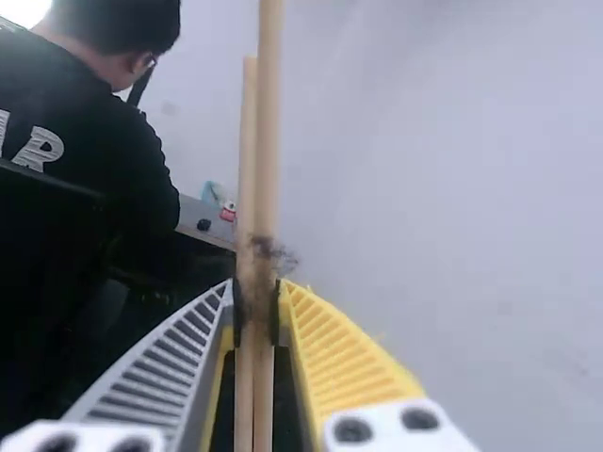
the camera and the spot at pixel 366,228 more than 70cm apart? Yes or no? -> Yes.
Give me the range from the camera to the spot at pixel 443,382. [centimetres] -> 79.7
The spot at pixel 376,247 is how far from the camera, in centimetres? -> 103.4
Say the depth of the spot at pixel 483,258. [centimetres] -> 77.7
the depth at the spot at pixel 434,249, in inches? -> 34.6
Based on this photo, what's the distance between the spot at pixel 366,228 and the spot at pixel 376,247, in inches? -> 2.6
